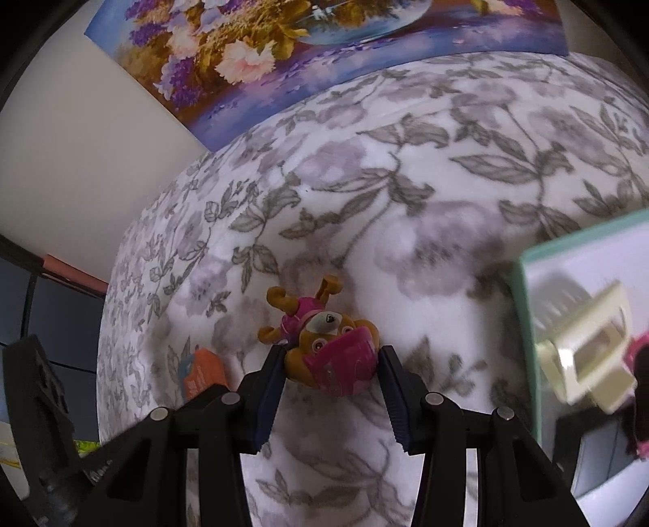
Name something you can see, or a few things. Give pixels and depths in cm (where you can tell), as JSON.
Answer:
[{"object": "cream plastic toy", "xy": [584, 361]}, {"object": "mint-edged white box", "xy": [527, 324], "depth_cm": 7.7}]

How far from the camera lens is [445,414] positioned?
0.066m

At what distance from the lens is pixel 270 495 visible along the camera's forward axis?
130 mm

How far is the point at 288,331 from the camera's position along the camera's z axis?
0.406 ft

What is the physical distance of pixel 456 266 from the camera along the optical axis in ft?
0.404

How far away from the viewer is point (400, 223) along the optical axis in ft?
0.480

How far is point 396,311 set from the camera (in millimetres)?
133

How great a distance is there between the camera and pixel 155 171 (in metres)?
0.406

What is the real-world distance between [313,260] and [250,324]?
0.227ft

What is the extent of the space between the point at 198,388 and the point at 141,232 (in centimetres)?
46.7

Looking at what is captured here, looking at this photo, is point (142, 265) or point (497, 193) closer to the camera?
point (497, 193)

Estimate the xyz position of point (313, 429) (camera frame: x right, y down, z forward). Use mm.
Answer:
(-9, 88, 134)

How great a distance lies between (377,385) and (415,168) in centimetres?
14.2

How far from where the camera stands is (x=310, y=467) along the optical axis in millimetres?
126

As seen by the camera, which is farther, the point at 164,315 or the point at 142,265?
the point at 142,265

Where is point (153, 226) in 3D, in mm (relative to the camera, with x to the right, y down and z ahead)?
(-342, -116, 389)

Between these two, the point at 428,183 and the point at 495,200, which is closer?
the point at 495,200

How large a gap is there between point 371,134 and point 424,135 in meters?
0.042
